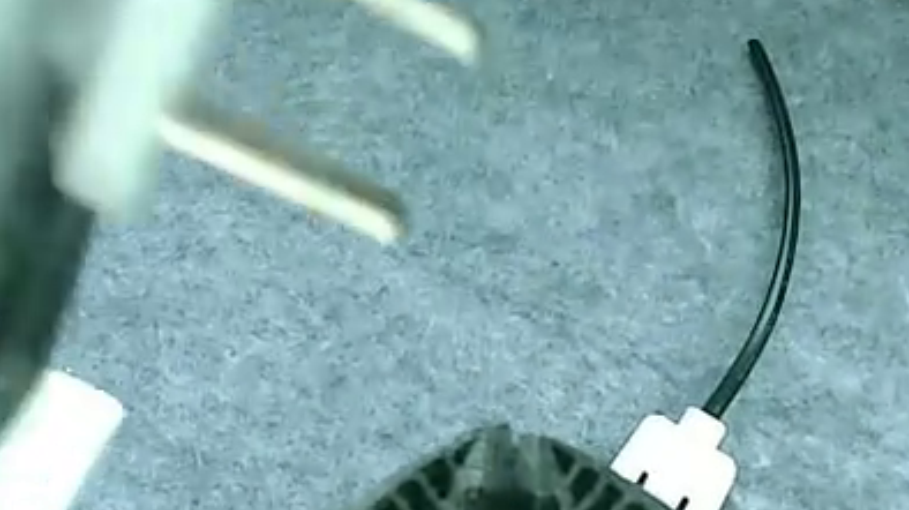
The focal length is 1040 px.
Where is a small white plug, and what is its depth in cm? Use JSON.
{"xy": [670, 458], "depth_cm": 26.3}
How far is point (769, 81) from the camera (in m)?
0.312
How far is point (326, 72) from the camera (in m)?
0.334
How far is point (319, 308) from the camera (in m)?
0.306
